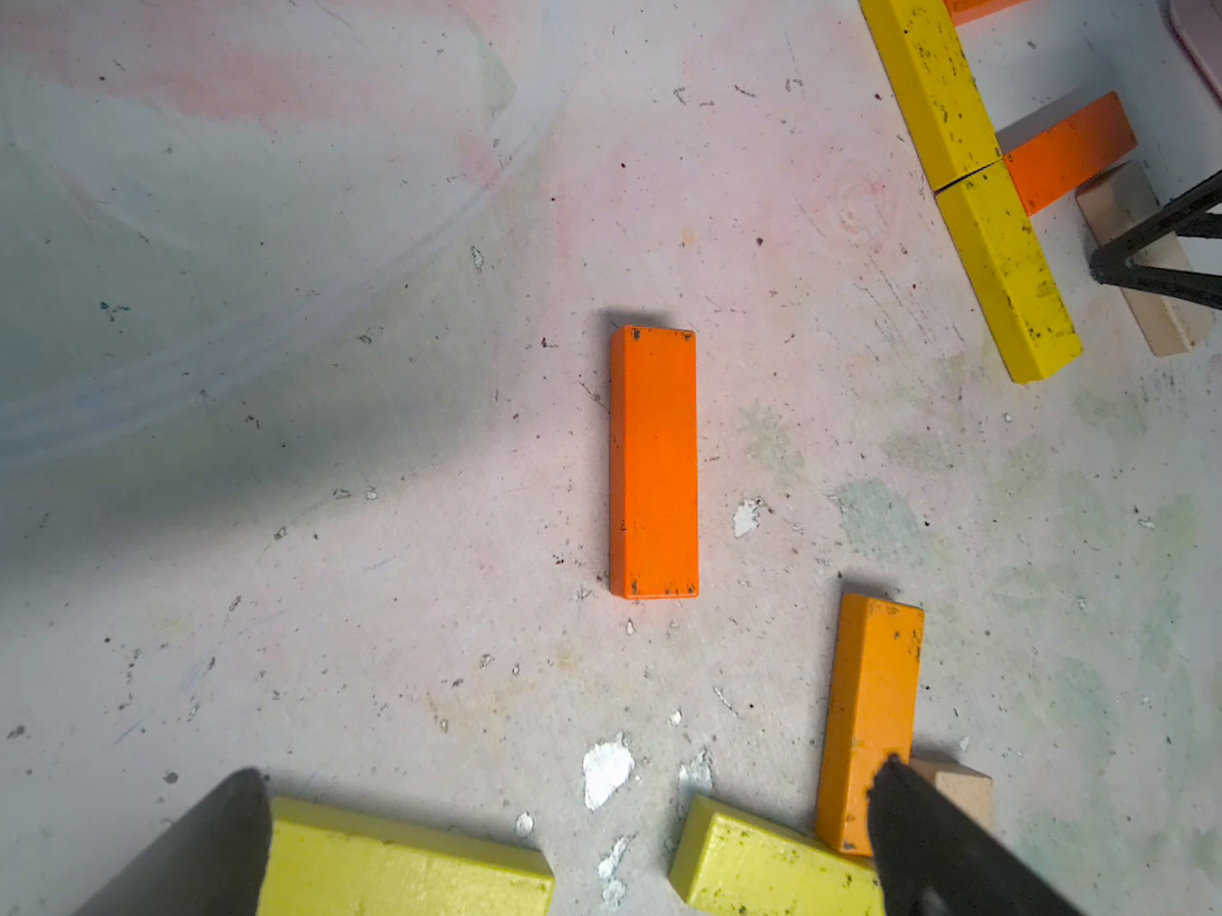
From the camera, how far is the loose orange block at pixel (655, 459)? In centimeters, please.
21.1 centimeters.
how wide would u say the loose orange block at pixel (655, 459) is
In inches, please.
1.2 inches.
